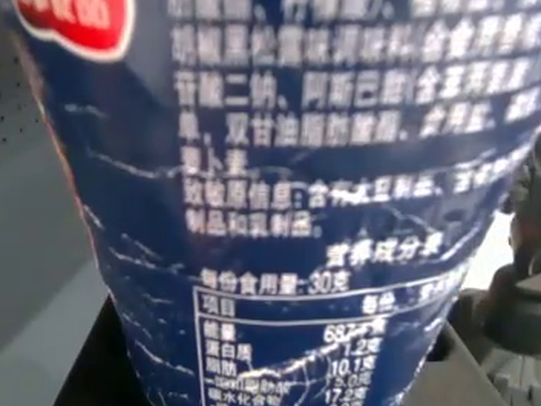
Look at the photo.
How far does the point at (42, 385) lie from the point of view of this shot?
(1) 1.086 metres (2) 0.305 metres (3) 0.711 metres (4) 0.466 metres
(2)
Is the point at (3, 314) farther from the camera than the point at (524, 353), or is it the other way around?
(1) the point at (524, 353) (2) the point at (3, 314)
(1)
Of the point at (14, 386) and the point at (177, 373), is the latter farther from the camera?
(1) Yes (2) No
(2)
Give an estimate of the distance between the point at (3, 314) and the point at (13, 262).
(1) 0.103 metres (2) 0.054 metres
(2)
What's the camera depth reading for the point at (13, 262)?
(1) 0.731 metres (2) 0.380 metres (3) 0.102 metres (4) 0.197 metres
(2)
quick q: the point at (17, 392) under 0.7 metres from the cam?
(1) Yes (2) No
(1)
